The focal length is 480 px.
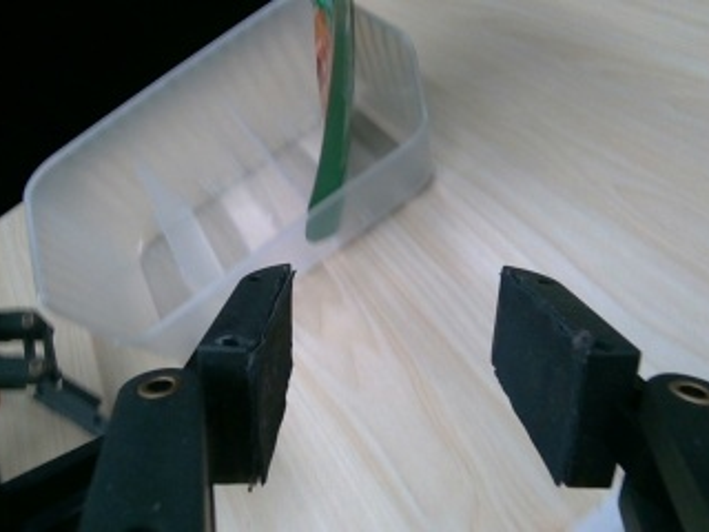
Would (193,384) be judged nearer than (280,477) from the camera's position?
Yes

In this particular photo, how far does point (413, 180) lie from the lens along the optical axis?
30.0 cm

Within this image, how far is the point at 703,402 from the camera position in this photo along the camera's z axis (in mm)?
65

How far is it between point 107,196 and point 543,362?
34.2 centimetres

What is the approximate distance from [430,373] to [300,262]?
4.05 inches

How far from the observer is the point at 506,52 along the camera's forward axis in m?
0.360

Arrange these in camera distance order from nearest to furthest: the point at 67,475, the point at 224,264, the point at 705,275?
the point at 67,475 → the point at 705,275 → the point at 224,264

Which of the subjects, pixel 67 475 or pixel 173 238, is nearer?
pixel 67 475

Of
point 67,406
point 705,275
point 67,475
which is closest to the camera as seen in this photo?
point 67,475

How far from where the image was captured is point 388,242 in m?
0.303

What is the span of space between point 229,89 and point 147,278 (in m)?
0.152

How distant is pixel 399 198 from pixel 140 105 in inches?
7.28

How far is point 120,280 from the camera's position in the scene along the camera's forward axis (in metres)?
0.342

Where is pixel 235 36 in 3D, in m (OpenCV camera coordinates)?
(-0.081, -0.156, 0.325)

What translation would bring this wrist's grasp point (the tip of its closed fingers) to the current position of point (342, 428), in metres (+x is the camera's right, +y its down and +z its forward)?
(-0.013, 0.077, 0.138)

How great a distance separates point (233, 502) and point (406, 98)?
252mm

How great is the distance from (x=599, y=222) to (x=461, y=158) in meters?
0.097

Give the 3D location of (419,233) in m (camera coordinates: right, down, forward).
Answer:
(0.040, -0.020, 0.299)

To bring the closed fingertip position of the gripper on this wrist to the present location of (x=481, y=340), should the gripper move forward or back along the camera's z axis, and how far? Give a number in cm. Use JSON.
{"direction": "forward", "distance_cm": 13.8}

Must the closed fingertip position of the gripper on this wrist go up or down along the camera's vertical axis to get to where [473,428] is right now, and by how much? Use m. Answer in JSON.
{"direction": "down", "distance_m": 0.069}

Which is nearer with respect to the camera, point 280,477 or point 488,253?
point 280,477

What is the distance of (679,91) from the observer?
28.9 cm

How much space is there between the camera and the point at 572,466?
7.5 centimetres

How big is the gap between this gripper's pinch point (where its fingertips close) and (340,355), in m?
0.167

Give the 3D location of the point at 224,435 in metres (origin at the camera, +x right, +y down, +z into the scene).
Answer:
(-0.020, 0.026, 0.073)

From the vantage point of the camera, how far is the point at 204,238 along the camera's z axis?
0.362m

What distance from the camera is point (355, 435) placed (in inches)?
9.70
